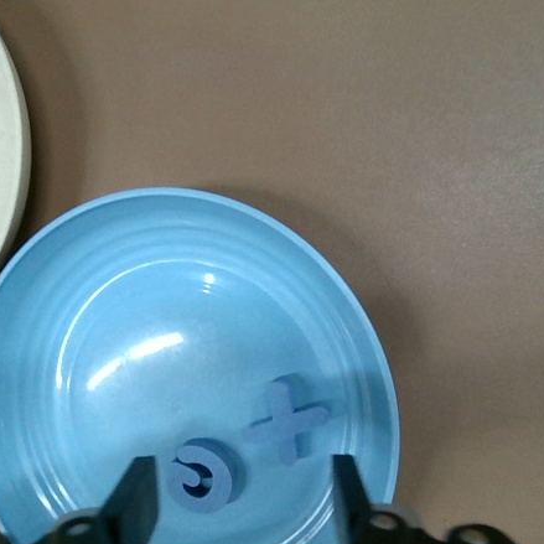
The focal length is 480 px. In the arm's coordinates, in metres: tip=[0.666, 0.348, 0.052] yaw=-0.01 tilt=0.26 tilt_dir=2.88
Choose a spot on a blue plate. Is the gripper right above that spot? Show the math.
Blue plate: at (166, 325)
Spot straight below the gripper: (276, 430)
Offset right in the picture ≈ -0.053 m
Offset up in the picture ≈ 0.045 m
Picture right, in the arm's axes = (cos(yaw), sin(yaw)) = (cos(-0.01), sin(-0.01)) = (1.000, -0.010)
Picture up, in the arm's axes = (-sin(yaw), cos(yaw)) = (0.010, 1.000)
Move = offset right × picture right + offset up × picture up = -0.053 × (1.000, -0.010) + 0.045 × (0.010, 1.000) = (-0.053, 0.046) m
Target = tip + move = (0.666, 0.348) + (-0.053, 0.046) = (0.613, 0.394) m
Distance to move = √((-0.053)² + 0.046²) = 0.070 m
Lined up (within 0.02 m)? 0.070 ≥ 0.02, so no
